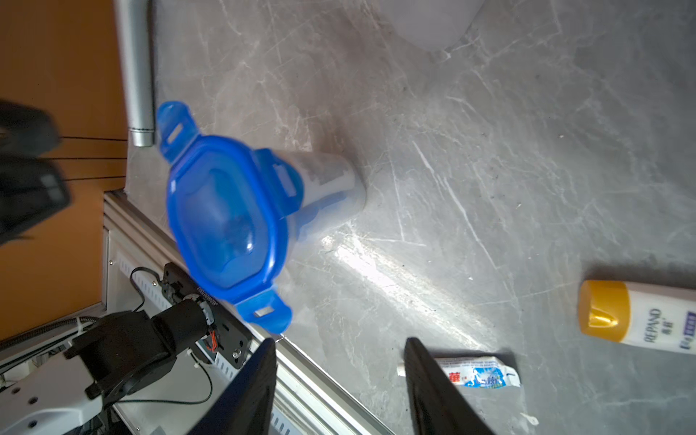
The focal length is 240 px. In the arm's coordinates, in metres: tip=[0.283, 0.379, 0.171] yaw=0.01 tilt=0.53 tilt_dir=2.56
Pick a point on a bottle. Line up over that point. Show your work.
Bottle: pixel (629, 313)
Where the gripper would land: (413, 240)
Gap right in the picture ≈ 0.141 m
Gap up in the picture ≈ -0.020 m
Picture right, in the arm's axes = (cos(yaw), sin(yaw)) = (cos(0.01), sin(0.01)) = (1.000, 0.010)
Picture up, in the arm's axes = (-sin(yaw), cos(yaw)) = (-0.010, 1.000)
Move = gap right × picture right + gap up × picture up = 0.141 × (1.000, 0.010) + (-0.020) × (-0.010, 1.000) = (0.141, -0.019) m
New position = tip + move = (0.283, 0.379) + (0.141, -0.019) = (0.424, 0.360) m
Length of the move = √(0.141² + (-0.019)²) = 0.142 m
Lined up to begin with (within 0.02 m)? 0.142 ≥ 0.02, so no
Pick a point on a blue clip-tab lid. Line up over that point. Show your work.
Blue clip-tab lid: pixel (230, 201)
Where the gripper would land: (413, 240)
Gap right in the picture ≈ -0.067 m
Gap up in the picture ≈ 0.049 m
Picture right, in the arm's axes = (cos(yaw), sin(yaw)) = (cos(0.01), sin(0.01)) = (1.000, 0.010)
Picture up, in the arm's axes = (-sin(yaw), cos(yaw)) = (-0.010, 1.000)
Move = gap right × picture right + gap up × picture up = -0.067 × (1.000, 0.010) + 0.049 × (-0.010, 1.000) = (-0.067, 0.048) m
New position = tip + move = (0.283, 0.379) + (-0.067, 0.048) = (0.216, 0.427) m
Length of the move = √((-0.067)² + 0.048²) = 0.082 m
Lined up to begin with (within 0.02 m)? 0.082 ≥ 0.02, so no
